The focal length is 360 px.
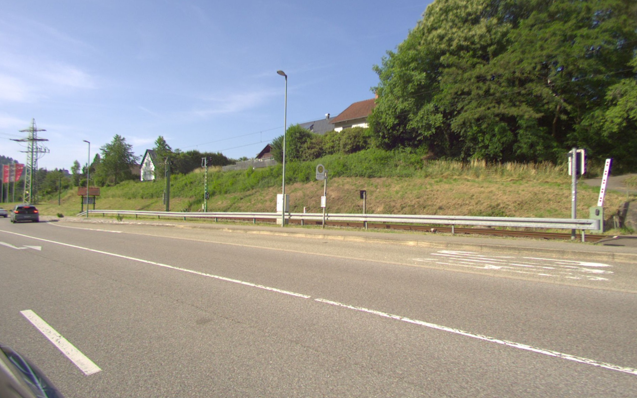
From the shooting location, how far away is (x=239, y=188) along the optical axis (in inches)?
1779

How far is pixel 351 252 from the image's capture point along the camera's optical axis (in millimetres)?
10707

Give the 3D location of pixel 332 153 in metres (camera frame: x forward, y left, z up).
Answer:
(40.79, -1.60, 5.04)

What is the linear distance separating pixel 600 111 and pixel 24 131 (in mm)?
72480

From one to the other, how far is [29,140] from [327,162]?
49.4 m

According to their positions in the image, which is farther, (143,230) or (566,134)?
(566,134)

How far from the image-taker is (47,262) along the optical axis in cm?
923

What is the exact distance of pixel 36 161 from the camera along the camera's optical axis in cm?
5543

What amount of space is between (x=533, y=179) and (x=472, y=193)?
375 cm

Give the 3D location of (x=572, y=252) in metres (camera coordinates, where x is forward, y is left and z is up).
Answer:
(9.17, -6.48, -1.32)

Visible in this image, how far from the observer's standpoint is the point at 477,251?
10529 millimetres

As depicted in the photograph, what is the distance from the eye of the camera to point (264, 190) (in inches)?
1630

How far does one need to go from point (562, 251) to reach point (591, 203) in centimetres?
1179

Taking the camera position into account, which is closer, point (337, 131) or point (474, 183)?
point (474, 183)

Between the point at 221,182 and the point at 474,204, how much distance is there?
39.8m

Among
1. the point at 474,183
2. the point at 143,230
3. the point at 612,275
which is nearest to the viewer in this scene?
the point at 612,275

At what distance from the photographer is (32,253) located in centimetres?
1112

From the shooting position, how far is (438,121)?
90.6ft

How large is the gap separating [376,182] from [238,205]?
697 inches

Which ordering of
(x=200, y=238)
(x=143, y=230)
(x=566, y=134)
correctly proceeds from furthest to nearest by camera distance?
(x=566, y=134)
(x=143, y=230)
(x=200, y=238)

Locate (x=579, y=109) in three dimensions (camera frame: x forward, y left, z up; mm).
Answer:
(26736, -19419, 6469)

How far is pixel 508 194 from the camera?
71.0 feet

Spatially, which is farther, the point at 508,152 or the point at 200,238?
the point at 508,152
